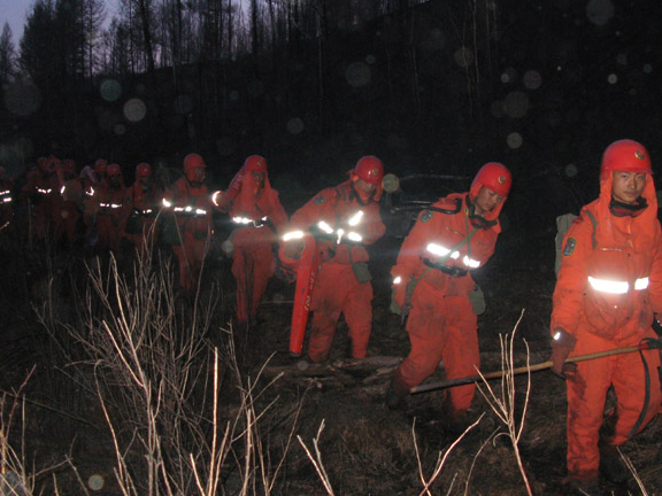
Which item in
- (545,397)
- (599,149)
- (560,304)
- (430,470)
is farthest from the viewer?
(599,149)

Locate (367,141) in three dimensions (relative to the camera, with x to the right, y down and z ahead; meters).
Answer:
(1.19, -3.53, 20.45)

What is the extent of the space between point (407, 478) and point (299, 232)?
2458mm

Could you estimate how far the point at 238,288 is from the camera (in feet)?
21.7

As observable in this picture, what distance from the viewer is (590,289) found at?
3553mm

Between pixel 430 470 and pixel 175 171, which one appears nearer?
pixel 430 470

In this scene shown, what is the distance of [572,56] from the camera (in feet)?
61.8

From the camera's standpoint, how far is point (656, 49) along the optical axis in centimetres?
1610

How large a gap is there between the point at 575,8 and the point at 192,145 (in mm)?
15112

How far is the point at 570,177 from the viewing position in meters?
12.8

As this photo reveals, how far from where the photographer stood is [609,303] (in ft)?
11.6

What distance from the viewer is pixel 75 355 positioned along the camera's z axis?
5.22 meters

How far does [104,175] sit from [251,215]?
6345mm

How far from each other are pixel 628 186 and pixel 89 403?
4392 millimetres

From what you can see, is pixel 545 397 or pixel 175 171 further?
pixel 175 171

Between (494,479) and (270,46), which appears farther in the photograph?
(270,46)

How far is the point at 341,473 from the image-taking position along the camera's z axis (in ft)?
13.7

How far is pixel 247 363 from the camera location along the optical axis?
5.95 metres

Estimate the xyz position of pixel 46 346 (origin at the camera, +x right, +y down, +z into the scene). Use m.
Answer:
(-2.77, 0.96, 5.93)

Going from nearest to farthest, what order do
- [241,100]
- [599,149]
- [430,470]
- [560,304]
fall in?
[560,304] → [430,470] → [599,149] → [241,100]

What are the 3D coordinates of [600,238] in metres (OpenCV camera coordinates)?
(1.49, -0.06, 3.51)

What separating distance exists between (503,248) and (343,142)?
1133cm

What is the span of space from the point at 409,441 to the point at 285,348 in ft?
8.93
